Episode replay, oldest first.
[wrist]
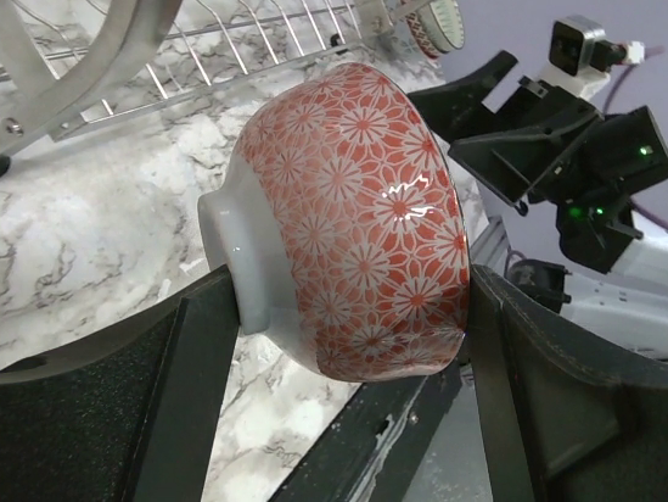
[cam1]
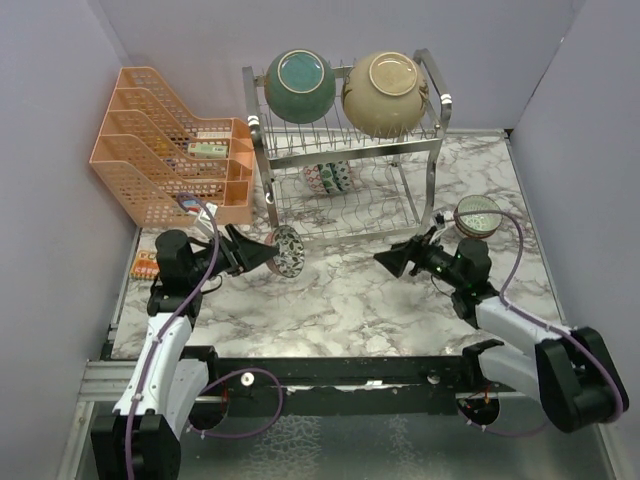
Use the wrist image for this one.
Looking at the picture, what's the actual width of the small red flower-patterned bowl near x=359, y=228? approximately 0.066 meters
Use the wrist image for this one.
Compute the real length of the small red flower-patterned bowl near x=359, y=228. approximately 0.094 meters
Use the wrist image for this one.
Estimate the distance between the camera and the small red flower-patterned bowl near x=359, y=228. approximately 0.123 meters
